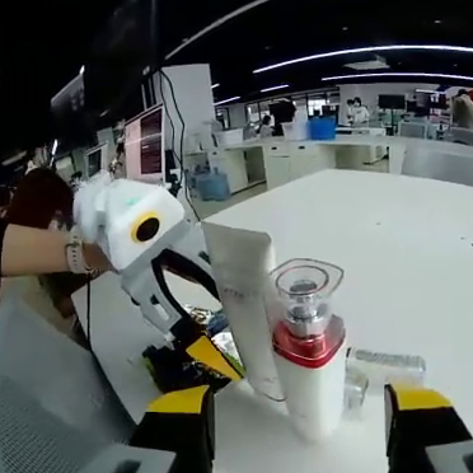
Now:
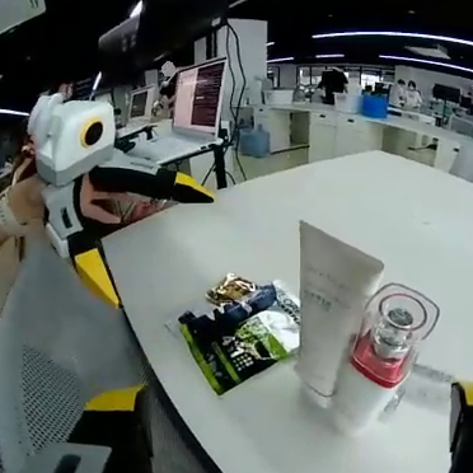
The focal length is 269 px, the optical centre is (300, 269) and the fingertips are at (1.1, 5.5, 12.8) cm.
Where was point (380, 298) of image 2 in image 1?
[279, 273]
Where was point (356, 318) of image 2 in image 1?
[267, 302]
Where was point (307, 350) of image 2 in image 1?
[243, 352]
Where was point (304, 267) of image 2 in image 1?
[214, 264]
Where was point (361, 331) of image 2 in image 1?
[275, 314]
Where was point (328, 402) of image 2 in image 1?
[285, 407]
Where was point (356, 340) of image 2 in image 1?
[273, 325]
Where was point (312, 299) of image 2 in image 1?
[227, 295]
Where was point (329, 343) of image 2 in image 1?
[257, 338]
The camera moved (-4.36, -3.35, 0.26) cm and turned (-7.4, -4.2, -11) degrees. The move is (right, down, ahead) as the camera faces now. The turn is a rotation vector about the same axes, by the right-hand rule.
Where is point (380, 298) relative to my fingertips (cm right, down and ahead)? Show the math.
In image 1: (279, 273)
Lens distortion: small
Without the rotation = (279, 273) rotated by (7.4, 4.2, 11) degrees = (302, 236)
Shift in x = 302 - 380 = -78 px
Pixels from centre = 302 - 300 = 2 px
Depth = (focal length × move right - pixels from centre × move ahead) / shift = (269 × (-4.36) - 2 × 0.26) / (-78) = (-1172.84 - 0.52) / (-78) = -1173.36 / (-78) = 15.0 cm
Right of the camera ≈ 4.7 cm
Down from the camera ≈ 1.7 cm
From the fingertips = (right, down, depth) - fingertips = (4.7, 1.7, 15.0) - (1.1, 5.5, 12.8) = (3.6, -3.8, 2.2) cm
Would closing now pinch that exact spot? no
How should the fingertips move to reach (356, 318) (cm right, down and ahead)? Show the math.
In image 1: (267, 302)
Lens distortion: small
Without the rotation = (267, 302) rotated by (7.4, 4.2, 11) degrees = (285, 262)
Shift in x = 285 - 356 = -71 px
Pixels from centre = 285 - 300 = -15 px
Depth = (focal length × move right - pixels from centre × move ahead) / shift = (269 × (-4.36) - (-15) × 0.26) / (-71) = (-1172.84 - (-3.9)) / (-71) = -1168.94 / (-71) = 16.5 cm
Right of the camera ≈ 3.6 cm
Down from the camera ≈ 3.1 cm
From the fingertips = (right, down, depth) - fingertips = (3.6, 3.1, 16.5) - (1.1, 5.5, 12.8) = (2.5, -2.4, 3.7) cm
Would closing now pinch that exact spot? no
